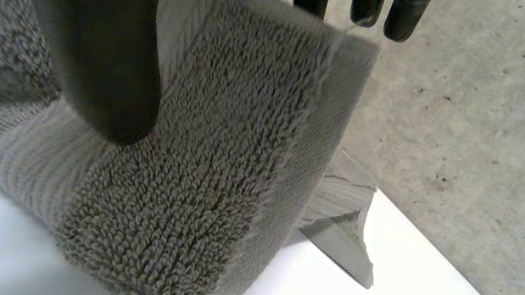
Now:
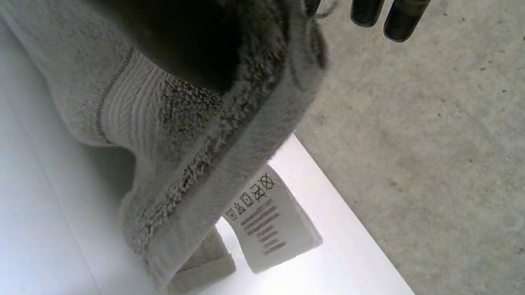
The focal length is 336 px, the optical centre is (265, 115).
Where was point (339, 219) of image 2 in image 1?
out of view
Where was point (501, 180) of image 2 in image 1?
out of view
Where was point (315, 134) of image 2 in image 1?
[435, 207]
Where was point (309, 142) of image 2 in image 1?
[424, 221]
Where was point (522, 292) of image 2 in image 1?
out of view
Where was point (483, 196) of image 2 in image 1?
out of view
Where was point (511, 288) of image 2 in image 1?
out of view
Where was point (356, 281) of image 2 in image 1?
out of view
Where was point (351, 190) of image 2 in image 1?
out of view
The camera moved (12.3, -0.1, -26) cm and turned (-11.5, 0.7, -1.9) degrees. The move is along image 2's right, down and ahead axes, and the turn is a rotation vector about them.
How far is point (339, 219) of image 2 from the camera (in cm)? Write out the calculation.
Match in image 1: out of view, so can't triangulate
Depth by eye ~ 67.0 cm
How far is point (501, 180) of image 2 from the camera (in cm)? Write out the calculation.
Match in image 1: out of view, so can't triangulate
Depth by eye ~ 58.7 cm
